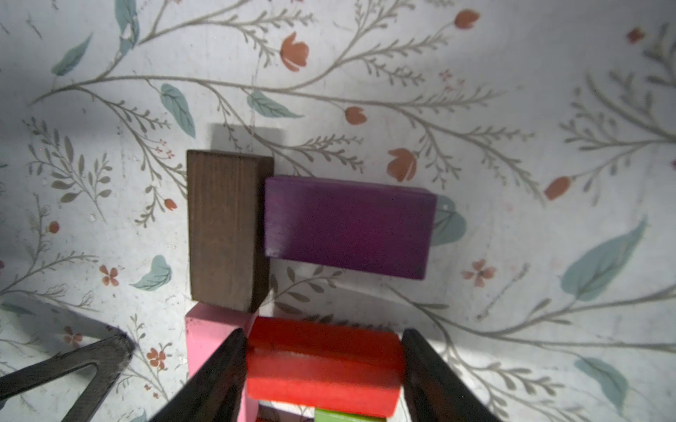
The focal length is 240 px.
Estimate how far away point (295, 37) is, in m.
0.087
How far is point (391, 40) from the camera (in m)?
0.082
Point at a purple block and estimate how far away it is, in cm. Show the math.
Pixel: (336, 223)
Endpoints: (264, 213), (431, 235)
Span in pixels = sqrt((431 - 264)^2 + (235 - 213)^2) = 168 px
True span ≈ 5.8 cm
Distance from the camera = focal length * true span / span in pixels = 240 * 5.8 / 168 = 8.3 cm
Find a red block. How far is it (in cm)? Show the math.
Pixel: (320, 365)
Endpoints: (247, 356), (403, 377)
Span in pixels = sqrt((403 - 247)^2 + (377 - 356)^2) = 157 px
True span ≈ 5.9 cm
Distance from the camera = focal length * true span / span in pixels = 240 * 5.9 / 157 = 9.0 cm
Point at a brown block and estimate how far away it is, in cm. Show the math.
Pixel: (229, 261)
Endpoints: (224, 306), (230, 154)
Span in pixels = sqrt((230 - 224)^2 + (306 - 154)^2) = 152 px
True span ≈ 5.9 cm
Distance from the camera = focal length * true span / span in pixels = 240 * 5.9 / 152 = 9.3 cm
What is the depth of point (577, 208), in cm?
8.2
